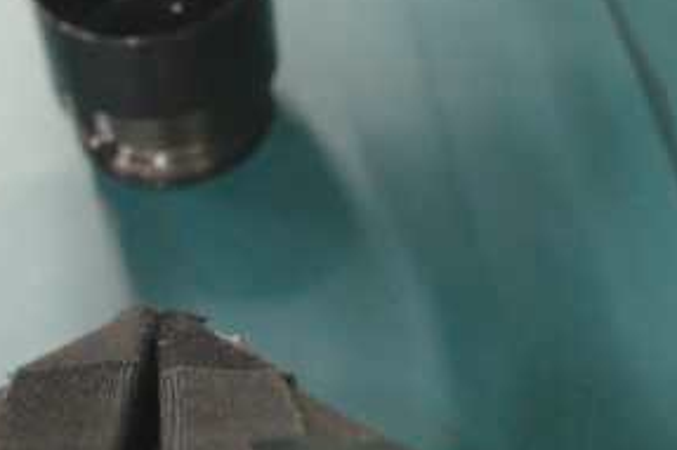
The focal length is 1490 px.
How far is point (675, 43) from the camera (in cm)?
47.6
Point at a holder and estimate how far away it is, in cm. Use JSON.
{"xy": [152, 12], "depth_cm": 48.3}
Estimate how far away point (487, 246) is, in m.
0.435
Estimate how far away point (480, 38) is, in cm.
48.7
